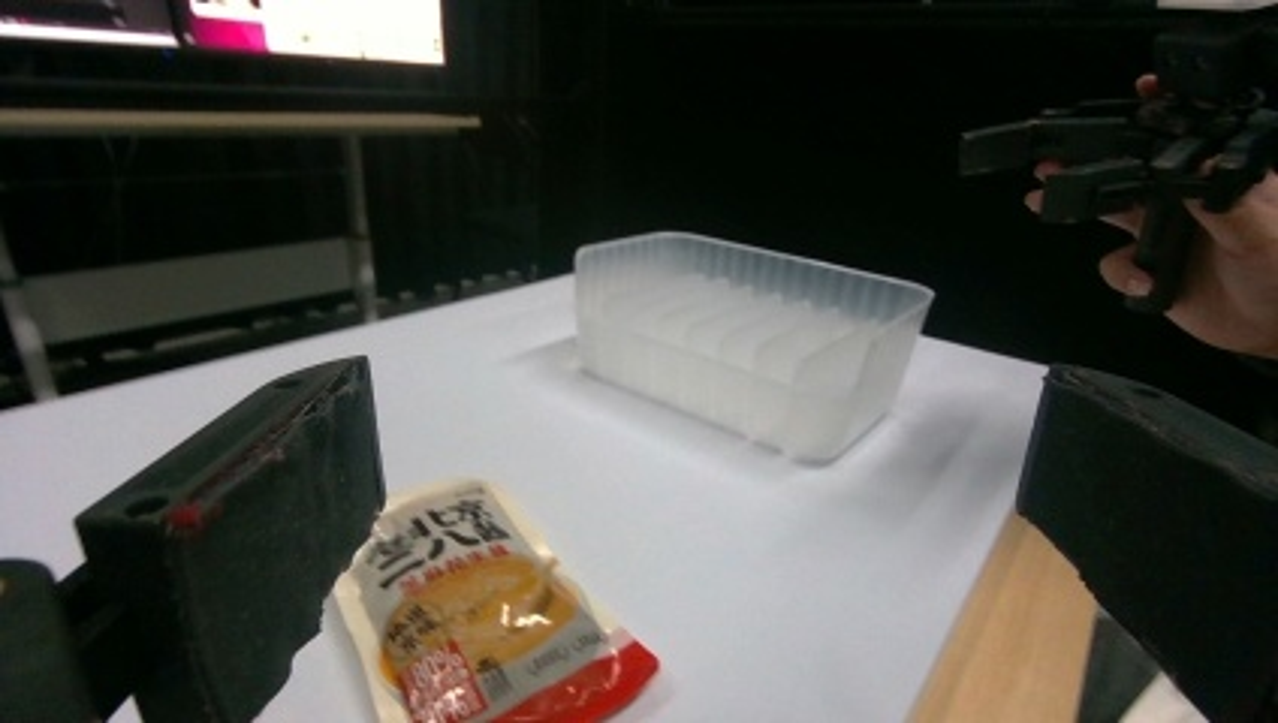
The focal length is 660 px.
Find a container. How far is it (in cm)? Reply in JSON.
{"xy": [761, 338], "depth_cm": 43.0}
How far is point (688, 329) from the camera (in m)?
0.435
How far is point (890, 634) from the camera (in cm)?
27.8
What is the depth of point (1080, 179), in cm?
29.5
